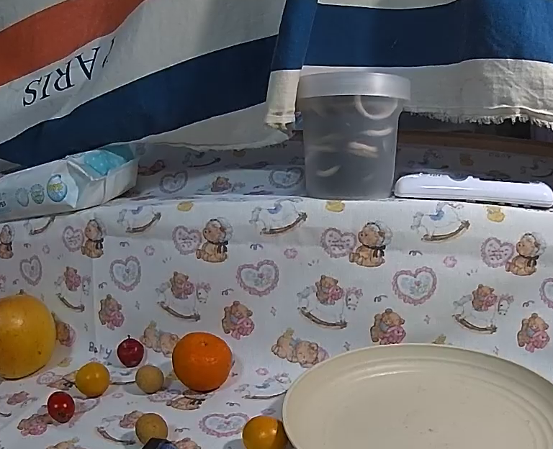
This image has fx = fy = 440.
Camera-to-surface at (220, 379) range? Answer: 33.4 cm
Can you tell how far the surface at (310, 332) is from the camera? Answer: 37.2 cm
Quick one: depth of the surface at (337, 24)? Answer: 41.0 cm
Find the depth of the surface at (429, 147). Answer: 49.1 cm
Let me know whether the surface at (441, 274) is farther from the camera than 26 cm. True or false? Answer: True
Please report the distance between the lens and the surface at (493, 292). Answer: 33.6 cm
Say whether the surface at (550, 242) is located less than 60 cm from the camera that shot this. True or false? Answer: True
